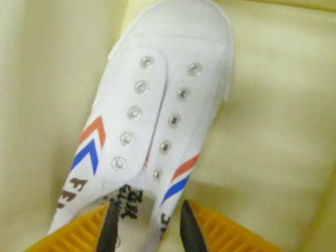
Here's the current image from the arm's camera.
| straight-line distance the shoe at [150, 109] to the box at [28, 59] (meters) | 0.078 |
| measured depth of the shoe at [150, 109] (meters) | 0.163 |
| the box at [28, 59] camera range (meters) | 0.120 |
